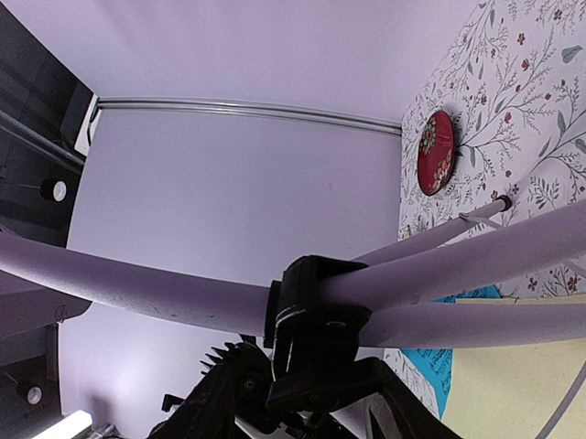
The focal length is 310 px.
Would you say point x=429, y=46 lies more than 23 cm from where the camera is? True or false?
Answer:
True
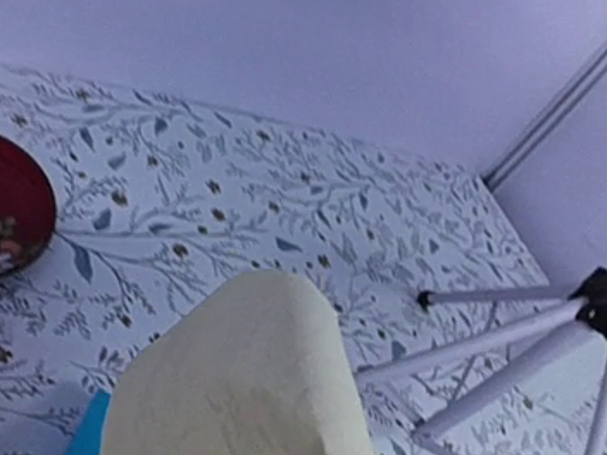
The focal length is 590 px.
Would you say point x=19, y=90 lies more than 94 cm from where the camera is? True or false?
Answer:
False
